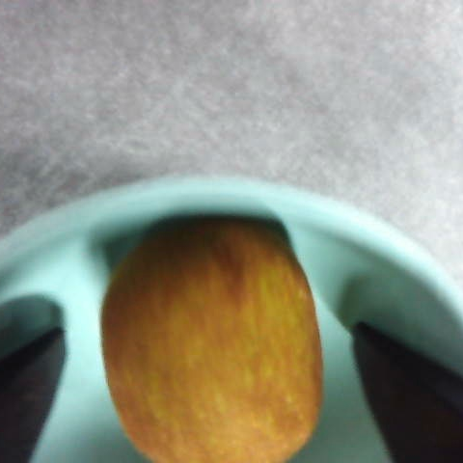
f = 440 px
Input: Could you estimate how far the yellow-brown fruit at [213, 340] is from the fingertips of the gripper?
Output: The gap is 0.034 m.
